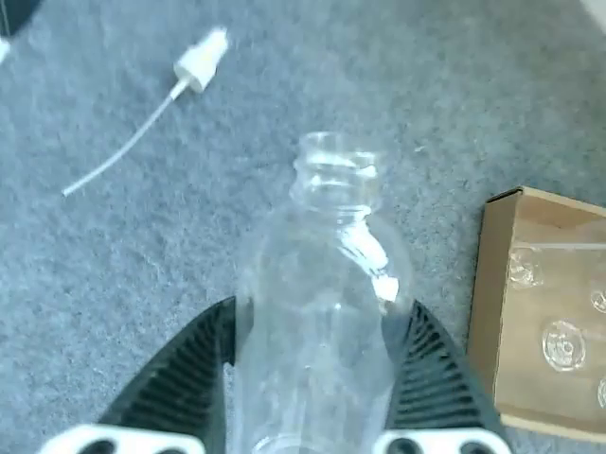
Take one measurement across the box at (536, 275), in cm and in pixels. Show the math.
Real span ≈ 15.0 cm
Edge pixels: (536, 190), (536, 430)
Span in pixels = 430 - 190 = 240 px
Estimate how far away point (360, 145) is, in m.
0.31
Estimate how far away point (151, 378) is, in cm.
8.7
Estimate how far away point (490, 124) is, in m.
0.34
